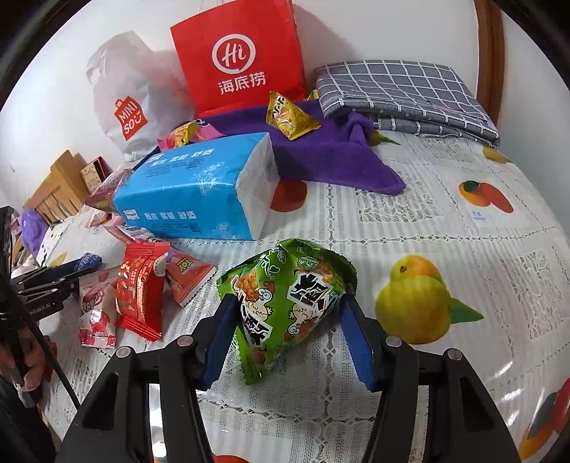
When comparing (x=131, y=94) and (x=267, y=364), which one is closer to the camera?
(x=267, y=364)

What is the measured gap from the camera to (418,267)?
0.130 metres

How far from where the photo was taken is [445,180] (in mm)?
187

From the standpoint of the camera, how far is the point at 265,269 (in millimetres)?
94

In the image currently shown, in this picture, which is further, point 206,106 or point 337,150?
point 206,106

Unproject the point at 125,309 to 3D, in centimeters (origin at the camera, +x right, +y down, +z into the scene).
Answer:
(-11.8, 4.8, 12.1)

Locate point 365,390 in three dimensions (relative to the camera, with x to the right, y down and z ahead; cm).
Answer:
(3.8, 7.4, 8.7)

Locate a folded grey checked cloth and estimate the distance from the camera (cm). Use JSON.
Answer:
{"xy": [403, 96], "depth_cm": 26.6}

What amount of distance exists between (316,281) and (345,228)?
0.081 meters

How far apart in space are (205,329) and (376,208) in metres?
0.158

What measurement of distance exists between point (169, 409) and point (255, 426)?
68 millimetres

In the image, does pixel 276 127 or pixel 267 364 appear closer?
pixel 267 364

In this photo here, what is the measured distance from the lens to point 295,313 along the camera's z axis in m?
0.093

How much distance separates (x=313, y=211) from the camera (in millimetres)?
184

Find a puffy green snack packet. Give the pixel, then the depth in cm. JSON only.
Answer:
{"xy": [285, 306], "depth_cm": 9.2}

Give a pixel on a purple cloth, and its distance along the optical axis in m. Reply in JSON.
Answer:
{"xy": [321, 153], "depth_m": 0.191}

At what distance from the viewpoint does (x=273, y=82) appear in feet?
1.036

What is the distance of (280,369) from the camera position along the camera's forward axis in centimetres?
10.2

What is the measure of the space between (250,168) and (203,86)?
1.097 ft

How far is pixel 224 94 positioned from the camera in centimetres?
34.0
